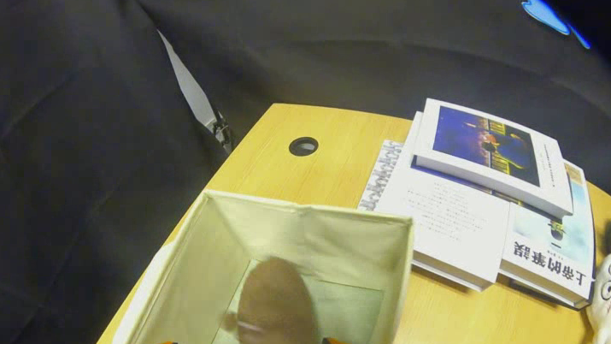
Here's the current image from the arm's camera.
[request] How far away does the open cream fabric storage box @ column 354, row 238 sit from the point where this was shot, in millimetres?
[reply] 236 mm.
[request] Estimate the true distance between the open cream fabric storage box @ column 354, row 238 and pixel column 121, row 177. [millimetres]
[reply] 697 mm.
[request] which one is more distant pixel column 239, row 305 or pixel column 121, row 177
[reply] Pixel column 121, row 177.
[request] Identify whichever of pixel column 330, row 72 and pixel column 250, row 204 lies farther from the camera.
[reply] Pixel column 330, row 72.
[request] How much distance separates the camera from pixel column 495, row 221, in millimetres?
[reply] 280 mm.
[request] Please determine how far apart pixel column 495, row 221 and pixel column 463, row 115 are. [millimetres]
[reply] 197 mm.
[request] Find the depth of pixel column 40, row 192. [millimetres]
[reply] 459 mm.
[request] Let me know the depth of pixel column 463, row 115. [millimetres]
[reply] 387 mm.
